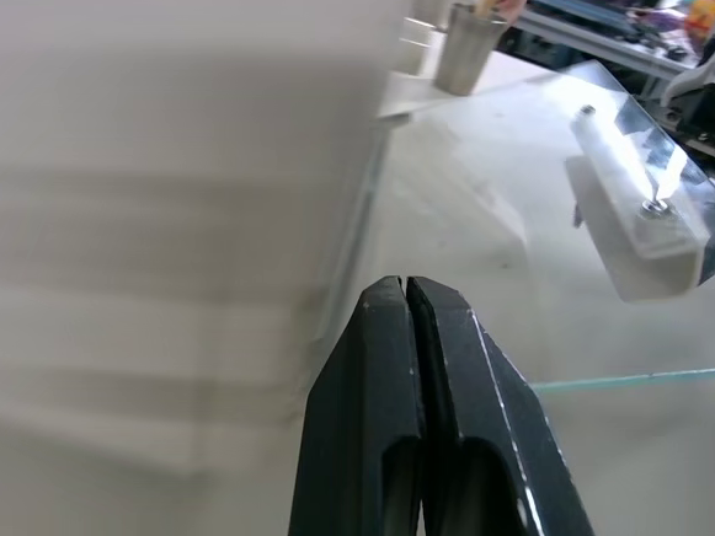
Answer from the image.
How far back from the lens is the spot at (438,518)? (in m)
0.064m
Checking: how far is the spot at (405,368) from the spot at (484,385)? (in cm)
1.1cm
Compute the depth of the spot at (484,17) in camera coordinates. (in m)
0.451m
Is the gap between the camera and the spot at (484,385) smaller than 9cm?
Yes
